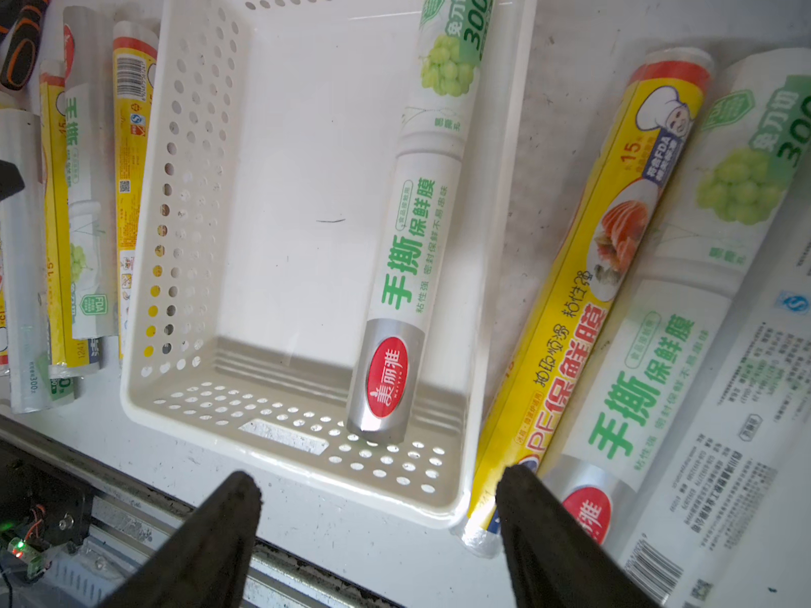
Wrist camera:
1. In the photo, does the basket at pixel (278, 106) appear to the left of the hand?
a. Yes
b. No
a
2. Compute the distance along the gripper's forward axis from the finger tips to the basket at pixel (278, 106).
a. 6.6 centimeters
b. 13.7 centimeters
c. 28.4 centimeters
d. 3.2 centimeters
c
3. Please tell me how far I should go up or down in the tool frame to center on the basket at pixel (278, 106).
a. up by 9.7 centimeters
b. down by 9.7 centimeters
a
